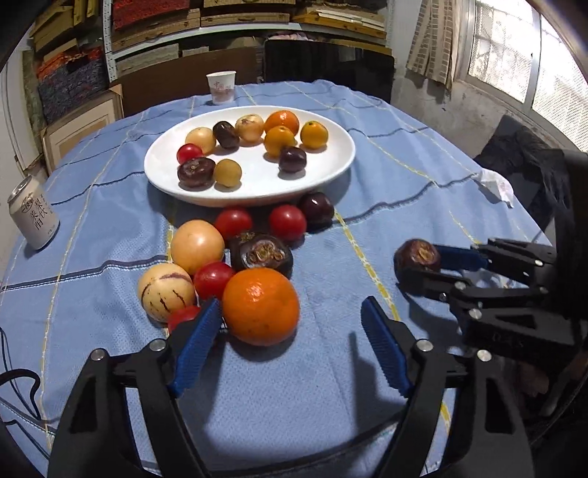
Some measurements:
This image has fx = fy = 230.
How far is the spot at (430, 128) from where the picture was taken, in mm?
388

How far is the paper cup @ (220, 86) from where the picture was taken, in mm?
426

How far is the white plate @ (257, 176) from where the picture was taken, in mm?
235

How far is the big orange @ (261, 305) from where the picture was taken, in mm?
109

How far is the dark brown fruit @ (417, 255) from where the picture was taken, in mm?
149

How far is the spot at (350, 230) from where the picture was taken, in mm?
200

